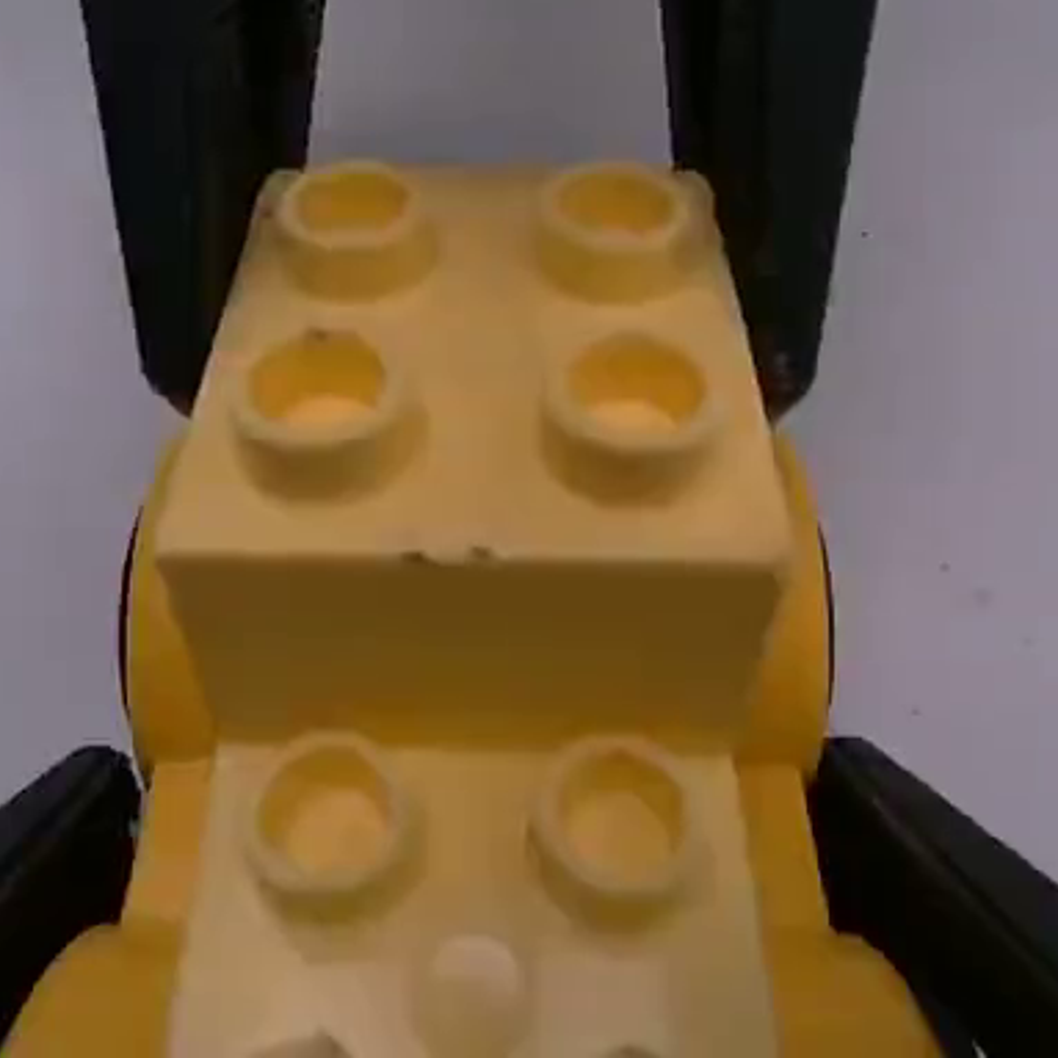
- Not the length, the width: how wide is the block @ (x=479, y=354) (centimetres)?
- 3.4 cm.
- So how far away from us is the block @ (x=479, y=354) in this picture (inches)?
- 2.6 in.
